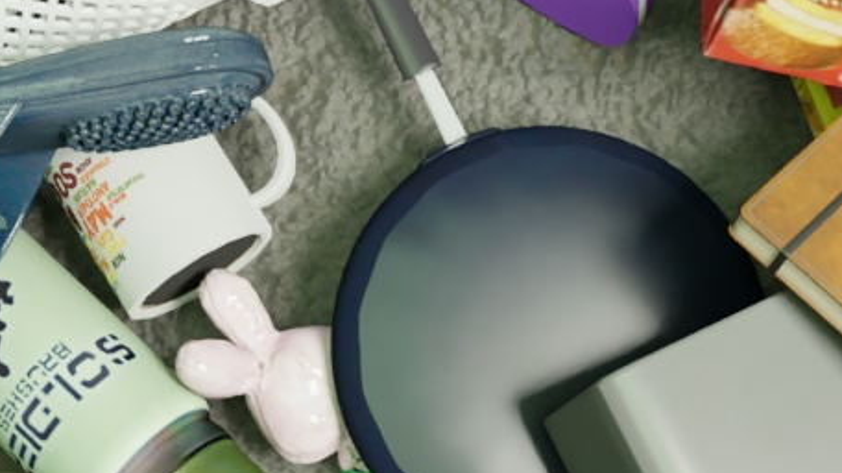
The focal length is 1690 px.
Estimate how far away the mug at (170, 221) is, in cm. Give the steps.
Endpoints: (86, 248), (288, 129)
Physical size ≈ 10.7 cm
Size in the image = sqrt((288 - 86)^2 + (248 - 129)^2) = 234 px
Distance from the camera = focal length * physical size / size in the image = 1690 * 10.7 / 234 = 77.3 cm
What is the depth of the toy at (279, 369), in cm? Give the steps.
Endpoints: (175, 355), (361, 466)
Physical size ≈ 9.7 cm
Size in the image = sqrt((361 - 175)^2 + (466 - 355)^2) = 217 px
Distance from the camera = focal length * physical size / size in the image = 1690 * 9.7 / 217 = 75.5 cm
